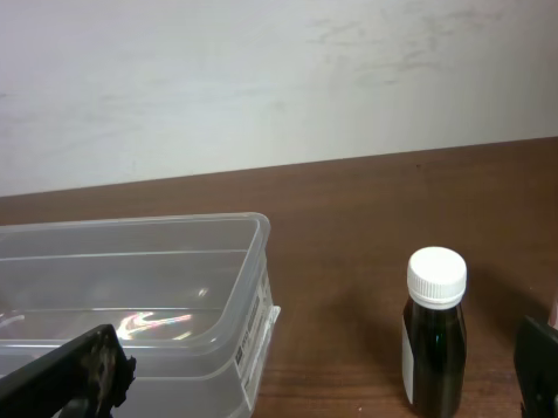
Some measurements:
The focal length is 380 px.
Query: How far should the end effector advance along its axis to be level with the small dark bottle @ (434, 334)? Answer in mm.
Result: 85 millimeters
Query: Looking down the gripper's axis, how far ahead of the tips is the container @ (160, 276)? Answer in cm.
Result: 21.5 centimeters
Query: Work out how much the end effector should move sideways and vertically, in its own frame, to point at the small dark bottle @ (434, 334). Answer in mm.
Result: 71 millimeters right, then 76 millimeters down
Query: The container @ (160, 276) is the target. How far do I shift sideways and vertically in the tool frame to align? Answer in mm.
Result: 130 millimeters left, then 131 millimeters down
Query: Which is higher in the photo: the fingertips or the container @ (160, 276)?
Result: the container @ (160, 276)
